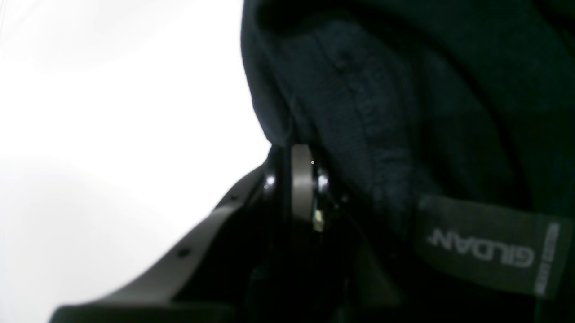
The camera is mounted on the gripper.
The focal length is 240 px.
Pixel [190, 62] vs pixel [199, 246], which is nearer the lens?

Pixel [199, 246].

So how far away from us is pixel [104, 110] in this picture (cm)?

16.6 cm.

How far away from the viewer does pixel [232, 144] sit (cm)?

14.7 cm.

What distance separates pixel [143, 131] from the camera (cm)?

16.0 cm.

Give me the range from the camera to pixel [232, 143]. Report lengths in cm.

14.7 cm.

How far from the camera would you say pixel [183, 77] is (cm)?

14.8 cm.

